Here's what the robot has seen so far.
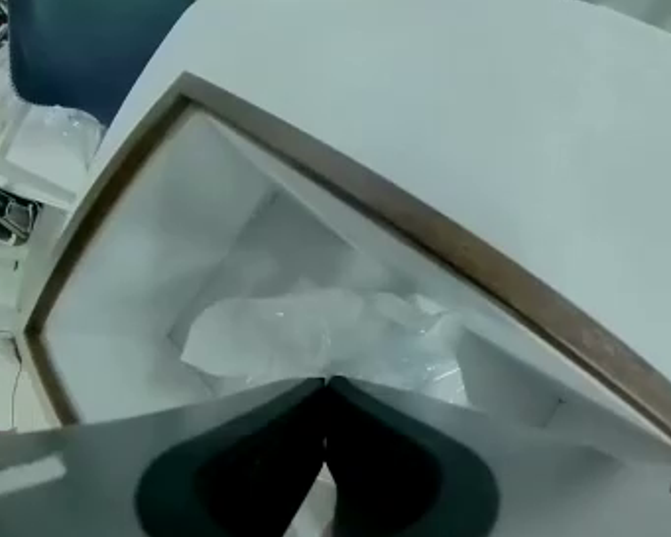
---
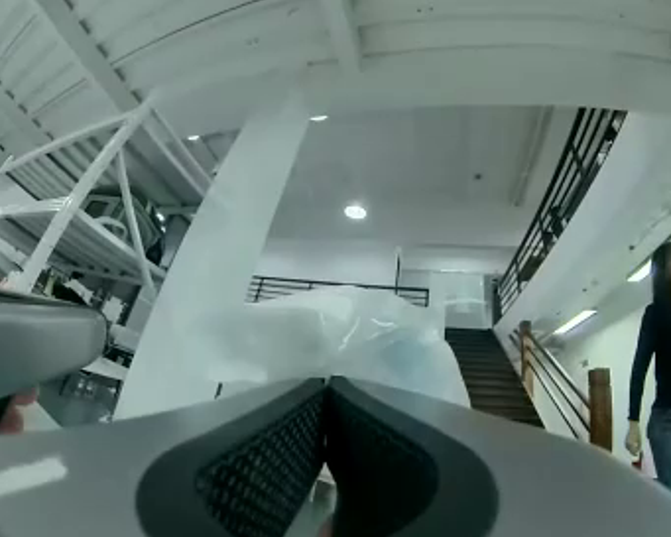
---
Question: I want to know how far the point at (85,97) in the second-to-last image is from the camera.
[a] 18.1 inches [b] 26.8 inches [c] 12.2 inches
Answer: [a]

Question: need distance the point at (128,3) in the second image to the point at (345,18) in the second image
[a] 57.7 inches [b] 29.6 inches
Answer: [a]

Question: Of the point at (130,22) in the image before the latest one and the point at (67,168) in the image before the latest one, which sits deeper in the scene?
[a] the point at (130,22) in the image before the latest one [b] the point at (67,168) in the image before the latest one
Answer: [b]

